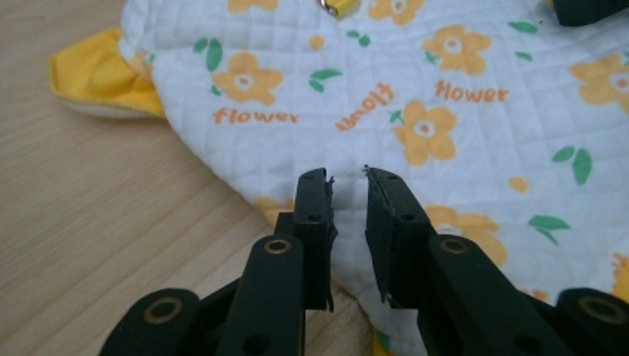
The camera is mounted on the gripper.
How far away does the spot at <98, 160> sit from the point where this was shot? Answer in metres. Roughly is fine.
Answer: 0.14
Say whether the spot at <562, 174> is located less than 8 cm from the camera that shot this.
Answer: no
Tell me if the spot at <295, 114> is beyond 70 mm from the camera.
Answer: yes
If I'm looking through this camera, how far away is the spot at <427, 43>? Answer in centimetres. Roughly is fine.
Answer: 14
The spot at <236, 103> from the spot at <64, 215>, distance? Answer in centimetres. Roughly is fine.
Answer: 8
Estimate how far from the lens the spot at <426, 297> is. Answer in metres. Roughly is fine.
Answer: 0.07
